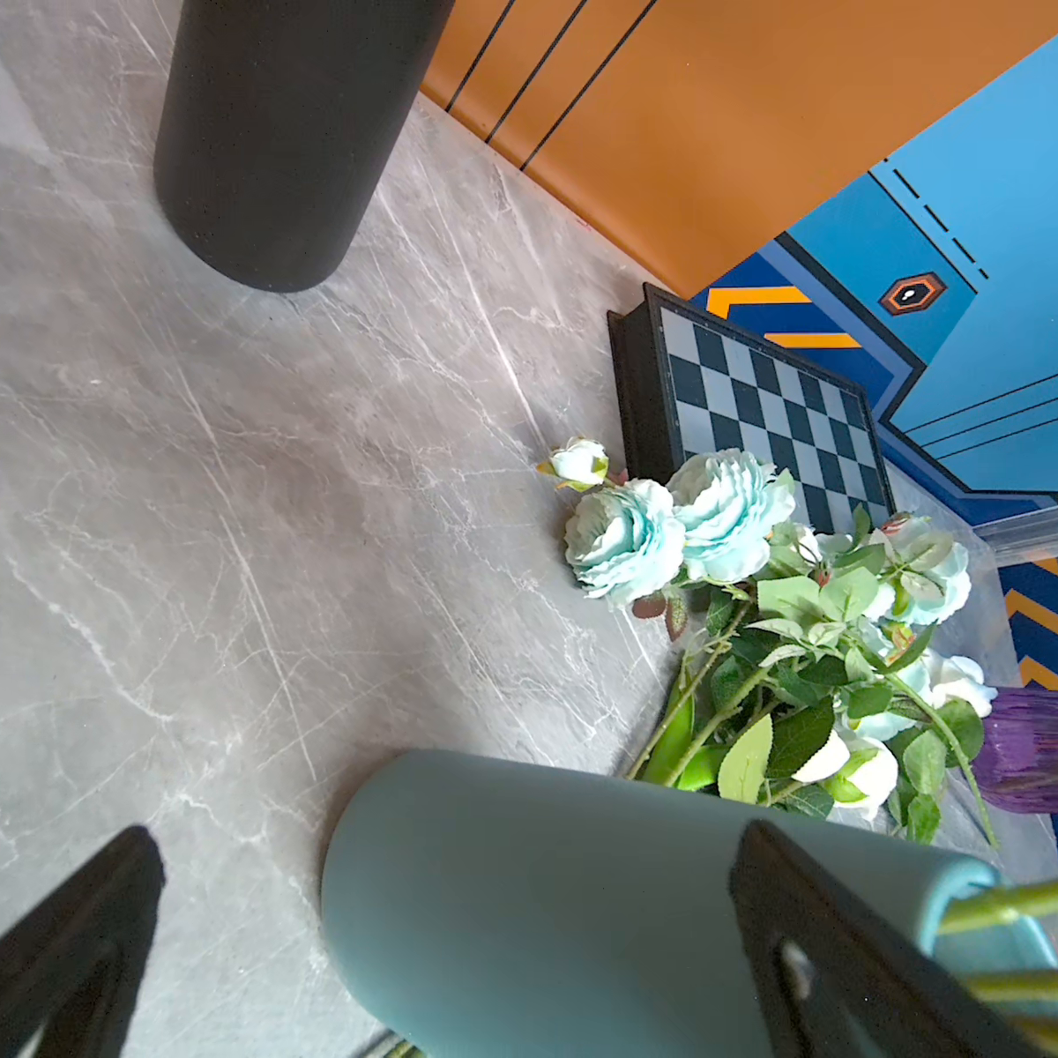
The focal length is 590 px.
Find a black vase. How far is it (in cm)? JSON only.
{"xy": [296, 78], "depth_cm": 21.6}
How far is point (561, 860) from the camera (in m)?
0.161
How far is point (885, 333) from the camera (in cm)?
56.6
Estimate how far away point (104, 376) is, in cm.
26.0
